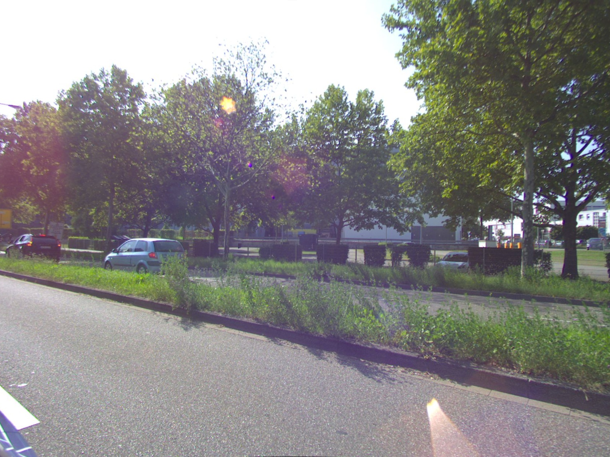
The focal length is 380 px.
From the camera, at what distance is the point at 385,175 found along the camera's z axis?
24.6 metres

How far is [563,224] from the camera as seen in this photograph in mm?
19655

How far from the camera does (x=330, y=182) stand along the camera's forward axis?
27.9 metres

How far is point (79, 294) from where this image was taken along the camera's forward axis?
929 centimetres

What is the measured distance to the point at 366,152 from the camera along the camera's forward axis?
86.9 feet

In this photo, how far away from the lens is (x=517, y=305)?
9601 millimetres

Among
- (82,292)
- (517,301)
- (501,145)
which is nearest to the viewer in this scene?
(82,292)

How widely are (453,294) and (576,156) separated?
11.7m

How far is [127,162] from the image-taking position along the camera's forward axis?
27.6m

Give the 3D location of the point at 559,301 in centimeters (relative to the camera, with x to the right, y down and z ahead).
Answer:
(654, 181, 997)

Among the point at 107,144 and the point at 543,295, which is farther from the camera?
the point at 107,144

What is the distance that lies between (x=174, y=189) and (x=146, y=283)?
23188mm

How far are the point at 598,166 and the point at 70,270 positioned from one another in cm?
2161

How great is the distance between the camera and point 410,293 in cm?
1170

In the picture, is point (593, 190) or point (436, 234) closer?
point (593, 190)

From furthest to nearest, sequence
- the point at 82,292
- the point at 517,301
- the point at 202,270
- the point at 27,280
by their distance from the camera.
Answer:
1. the point at 27,280
2. the point at 517,301
3. the point at 82,292
4. the point at 202,270

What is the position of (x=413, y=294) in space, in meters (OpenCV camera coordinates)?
(3.17, 1.87, 11.22)

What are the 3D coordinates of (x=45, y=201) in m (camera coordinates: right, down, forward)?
(-24.61, -2.48, 35.49)

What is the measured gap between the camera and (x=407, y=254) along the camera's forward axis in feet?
73.3

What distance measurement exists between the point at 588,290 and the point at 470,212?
10327 mm

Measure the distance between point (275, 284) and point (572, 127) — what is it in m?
10.9

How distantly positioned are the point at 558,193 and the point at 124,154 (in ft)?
89.9

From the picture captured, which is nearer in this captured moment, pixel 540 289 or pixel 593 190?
pixel 540 289
